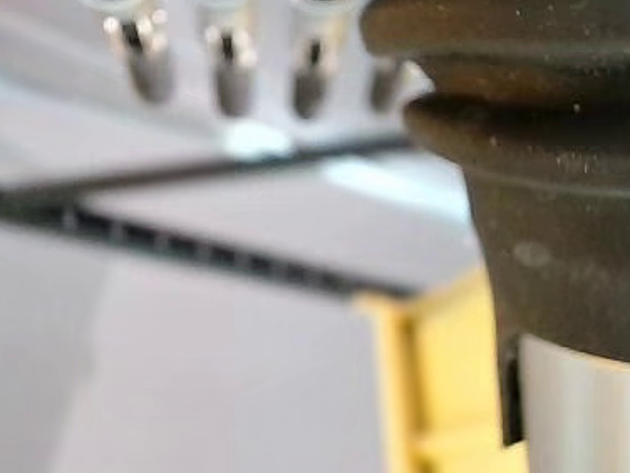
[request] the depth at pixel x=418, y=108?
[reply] About 7.5 cm
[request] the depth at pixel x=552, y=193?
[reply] About 6.2 cm
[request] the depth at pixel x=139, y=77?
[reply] About 17.1 cm
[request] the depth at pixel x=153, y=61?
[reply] About 16.2 cm
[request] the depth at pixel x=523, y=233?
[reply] About 6.7 cm
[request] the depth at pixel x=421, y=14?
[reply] About 6.6 cm
